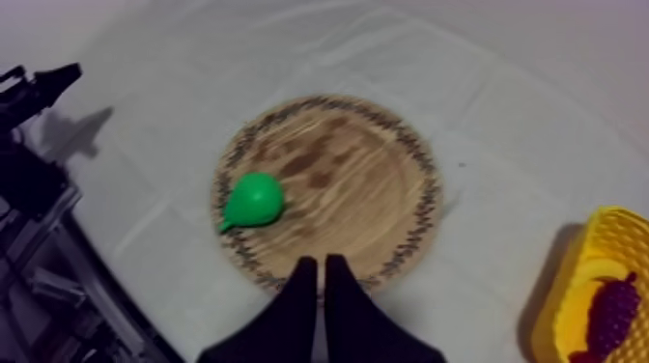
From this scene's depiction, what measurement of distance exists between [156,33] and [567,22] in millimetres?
881

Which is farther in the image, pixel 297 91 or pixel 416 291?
pixel 297 91

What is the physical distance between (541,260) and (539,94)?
29.5cm

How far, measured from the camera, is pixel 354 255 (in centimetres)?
44.9

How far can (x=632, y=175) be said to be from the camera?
49.2cm

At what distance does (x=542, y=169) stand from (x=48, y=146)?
0.850m

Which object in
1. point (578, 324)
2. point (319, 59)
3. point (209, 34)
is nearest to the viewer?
point (578, 324)

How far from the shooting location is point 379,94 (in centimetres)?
56.6

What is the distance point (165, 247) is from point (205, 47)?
37.5cm

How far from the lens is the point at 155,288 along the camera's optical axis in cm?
43.9

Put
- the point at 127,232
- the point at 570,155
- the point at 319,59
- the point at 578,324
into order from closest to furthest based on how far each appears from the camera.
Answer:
1. the point at 578,324
2. the point at 127,232
3. the point at 570,155
4. the point at 319,59

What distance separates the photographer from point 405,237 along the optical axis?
45.2 centimetres

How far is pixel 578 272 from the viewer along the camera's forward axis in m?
0.336

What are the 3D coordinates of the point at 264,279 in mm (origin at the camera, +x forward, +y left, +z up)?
(434, 85, -115)

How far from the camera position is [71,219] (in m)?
0.488

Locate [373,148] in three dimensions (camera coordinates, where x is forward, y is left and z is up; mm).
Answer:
(517, -52, 48)

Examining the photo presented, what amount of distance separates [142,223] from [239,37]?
375 millimetres

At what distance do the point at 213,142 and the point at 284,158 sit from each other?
115mm

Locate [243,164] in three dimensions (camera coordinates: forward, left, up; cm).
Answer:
(51.0, 12.6, 2.6)

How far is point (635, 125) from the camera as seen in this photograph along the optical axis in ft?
1.735

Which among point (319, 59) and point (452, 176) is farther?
point (319, 59)

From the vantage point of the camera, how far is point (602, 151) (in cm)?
51.4

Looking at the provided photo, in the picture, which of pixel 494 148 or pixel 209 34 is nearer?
pixel 494 148
